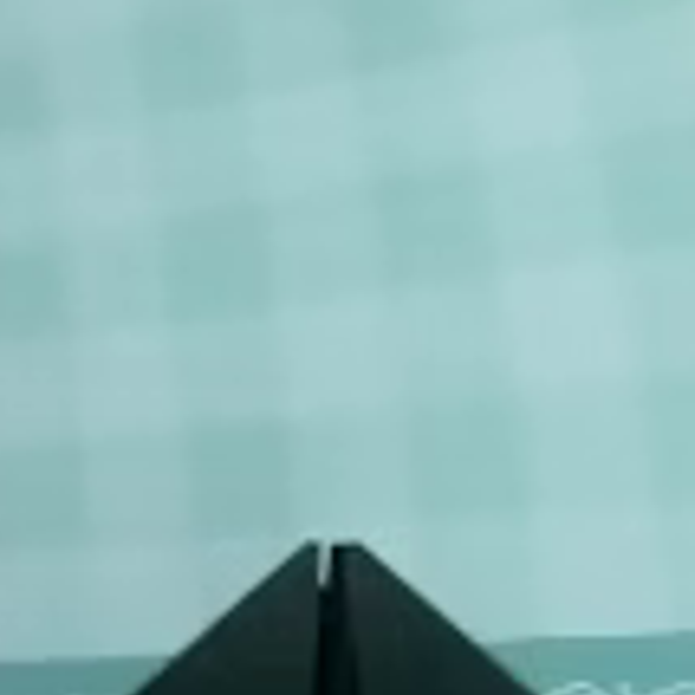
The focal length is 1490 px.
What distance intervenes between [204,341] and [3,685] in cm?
14.6

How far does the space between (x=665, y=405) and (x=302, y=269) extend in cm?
13.3

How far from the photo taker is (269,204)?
0.526 metres

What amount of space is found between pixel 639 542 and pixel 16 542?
0.734 feet

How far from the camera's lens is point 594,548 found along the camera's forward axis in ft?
1.588

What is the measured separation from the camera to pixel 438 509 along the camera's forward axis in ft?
1.639

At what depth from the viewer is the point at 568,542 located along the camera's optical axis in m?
0.487

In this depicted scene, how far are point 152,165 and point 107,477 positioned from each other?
11.4 cm

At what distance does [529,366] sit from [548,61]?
10.4 cm

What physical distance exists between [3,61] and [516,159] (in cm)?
20.2

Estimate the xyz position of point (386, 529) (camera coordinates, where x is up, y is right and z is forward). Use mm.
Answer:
(-61, 13, 501)

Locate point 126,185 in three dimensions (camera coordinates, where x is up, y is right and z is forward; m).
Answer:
(0.060, -0.081, 0.543)

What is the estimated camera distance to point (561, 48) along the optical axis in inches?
19.70

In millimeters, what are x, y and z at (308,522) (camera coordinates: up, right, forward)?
(-60, -13, 509)

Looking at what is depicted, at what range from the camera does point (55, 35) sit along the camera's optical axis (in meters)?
0.555

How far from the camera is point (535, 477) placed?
0.492m

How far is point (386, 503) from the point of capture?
0.502 meters

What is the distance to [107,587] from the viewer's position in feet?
1.740
